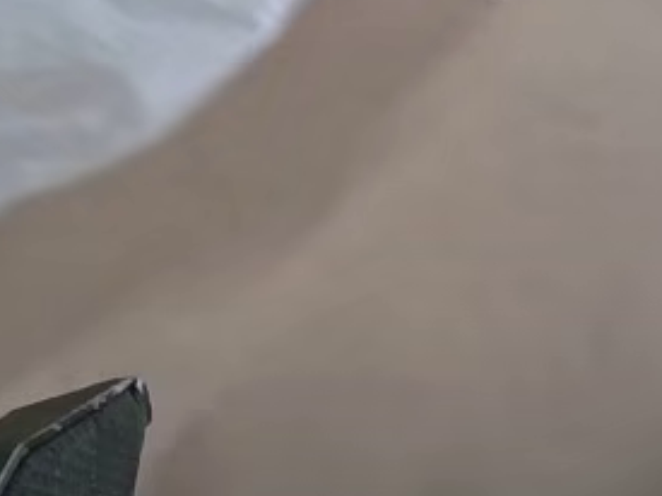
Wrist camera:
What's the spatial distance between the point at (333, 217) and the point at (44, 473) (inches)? 2.7 inches
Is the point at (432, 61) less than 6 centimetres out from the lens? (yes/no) no
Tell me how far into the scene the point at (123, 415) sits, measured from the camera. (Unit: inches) Maybe 3.6 inches.
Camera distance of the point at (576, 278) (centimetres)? The depth is 12.6 centimetres.
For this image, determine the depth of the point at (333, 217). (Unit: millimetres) Maybe 135 millimetres.
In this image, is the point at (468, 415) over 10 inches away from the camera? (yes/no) no
